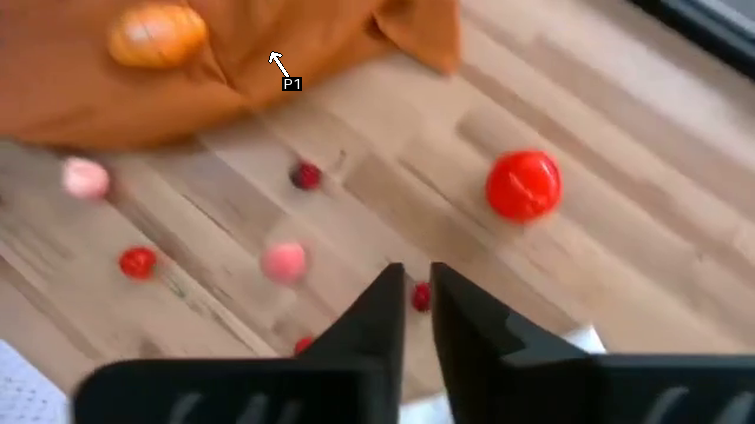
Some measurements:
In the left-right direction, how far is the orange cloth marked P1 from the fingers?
Left 99 millimetres.
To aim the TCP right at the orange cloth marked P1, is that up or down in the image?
Up.
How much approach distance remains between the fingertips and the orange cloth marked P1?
233 millimetres.
